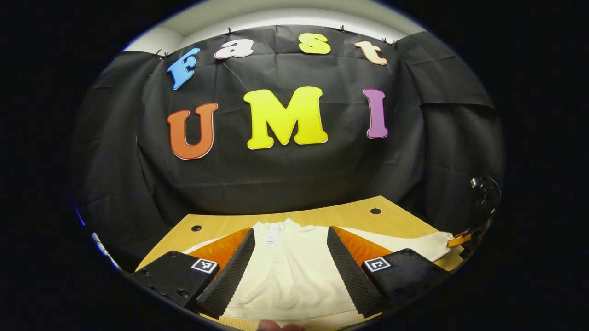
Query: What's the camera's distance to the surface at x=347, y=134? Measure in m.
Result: It's 0.623 m away.
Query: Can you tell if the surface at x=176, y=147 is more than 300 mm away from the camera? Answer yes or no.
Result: yes
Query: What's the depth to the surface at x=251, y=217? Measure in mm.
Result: 627 mm or so.
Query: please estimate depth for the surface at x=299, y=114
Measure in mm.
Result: I'd say 589 mm.
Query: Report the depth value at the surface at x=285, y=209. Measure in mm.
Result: 680 mm.
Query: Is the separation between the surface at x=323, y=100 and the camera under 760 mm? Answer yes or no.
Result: yes
